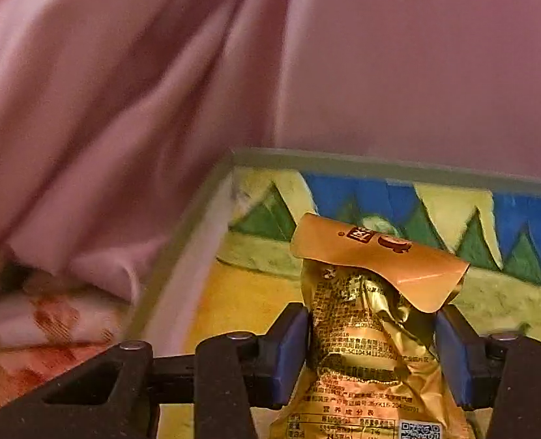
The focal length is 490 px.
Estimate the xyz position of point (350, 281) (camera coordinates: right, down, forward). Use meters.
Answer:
(0.024, 0.019, 0.144)

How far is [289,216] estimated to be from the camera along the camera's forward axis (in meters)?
0.304

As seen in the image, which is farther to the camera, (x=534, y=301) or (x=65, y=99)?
(x=534, y=301)

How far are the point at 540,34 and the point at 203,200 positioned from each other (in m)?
0.236

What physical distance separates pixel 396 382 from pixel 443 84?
0.730 feet

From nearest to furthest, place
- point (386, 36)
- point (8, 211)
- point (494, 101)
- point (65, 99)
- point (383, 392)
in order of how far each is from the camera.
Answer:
1. point (383, 392)
2. point (8, 211)
3. point (65, 99)
4. point (386, 36)
5. point (494, 101)

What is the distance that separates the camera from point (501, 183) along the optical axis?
30.0 cm

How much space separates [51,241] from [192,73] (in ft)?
0.408

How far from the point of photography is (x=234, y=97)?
29.8 centimetres

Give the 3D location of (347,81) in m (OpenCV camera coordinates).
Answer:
(0.046, -0.085, 0.290)

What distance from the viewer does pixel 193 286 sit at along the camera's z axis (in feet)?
0.790

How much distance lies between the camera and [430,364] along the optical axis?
0.124 m

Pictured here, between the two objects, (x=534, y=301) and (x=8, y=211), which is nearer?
(x=8, y=211)

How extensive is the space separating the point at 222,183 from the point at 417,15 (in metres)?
0.154

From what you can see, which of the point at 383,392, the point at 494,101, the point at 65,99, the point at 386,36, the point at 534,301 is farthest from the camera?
the point at 494,101

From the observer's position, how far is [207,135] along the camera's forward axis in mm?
303

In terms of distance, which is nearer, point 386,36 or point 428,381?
point 428,381

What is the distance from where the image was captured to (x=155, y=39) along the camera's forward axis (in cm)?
26.2

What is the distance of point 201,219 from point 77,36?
0.118m

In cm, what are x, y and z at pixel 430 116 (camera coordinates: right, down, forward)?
(10.3, -6.8, 30.1)

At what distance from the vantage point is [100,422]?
0.232 feet

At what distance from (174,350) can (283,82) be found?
6.79 inches

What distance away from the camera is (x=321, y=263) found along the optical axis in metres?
0.152
